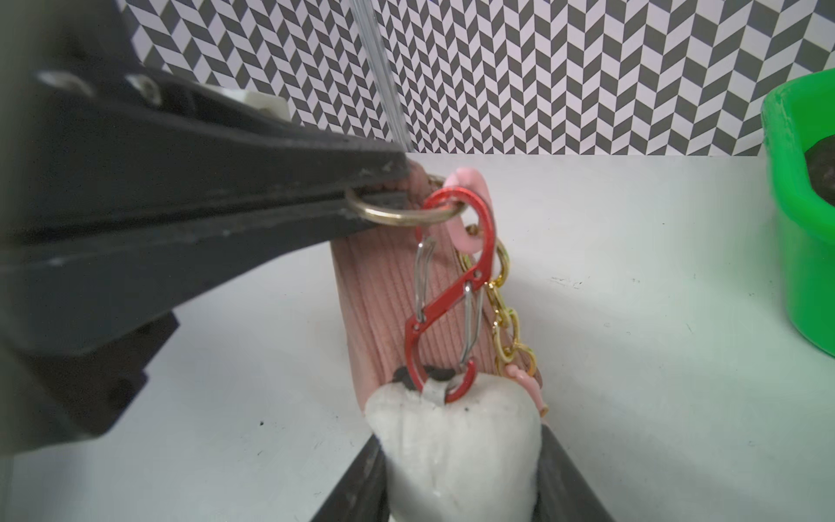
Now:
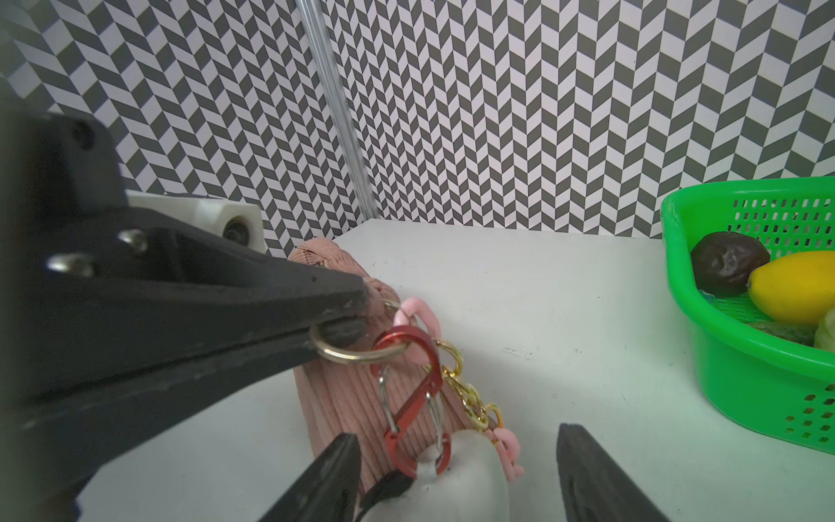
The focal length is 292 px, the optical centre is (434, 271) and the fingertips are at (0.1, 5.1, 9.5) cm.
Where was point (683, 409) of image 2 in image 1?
[764, 340]
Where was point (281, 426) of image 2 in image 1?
[329, 345]
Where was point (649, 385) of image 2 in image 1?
[722, 316]
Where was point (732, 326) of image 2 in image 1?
out of view
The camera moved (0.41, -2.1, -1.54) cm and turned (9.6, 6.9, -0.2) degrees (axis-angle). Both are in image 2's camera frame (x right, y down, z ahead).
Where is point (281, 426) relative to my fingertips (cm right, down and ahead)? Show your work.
In image 1: (329, 345)
Lens distortion: small, but non-square pixels can throw off triangulation
Depth ≈ 26.9 cm
Right of the camera ≈ -14.3 cm
Down from the camera ≈ 13.3 cm
Offset = (right, down, depth) - fingertips = (-14.3, 13.3, 26.9) - (0.1, 5.1, 9.5) = (-14.4, 8.2, 17.4) cm
Between the fingers? no
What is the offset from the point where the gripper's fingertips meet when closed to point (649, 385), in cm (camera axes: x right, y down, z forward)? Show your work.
In image 1: (722, 316)
Lens distortion: small, but non-square pixels can throw off triangulation
Depth ≈ 24.2 cm
Right of the camera ≈ 17.7 cm
Down from the camera ≈ 8.8 cm
Offset = (right, down, depth) - fingertips = (17.7, 8.8, 24.2) - (0.1, 5.1, 9.5) = (17.6, 3.7, 14.7) cm
Between the fingers? no
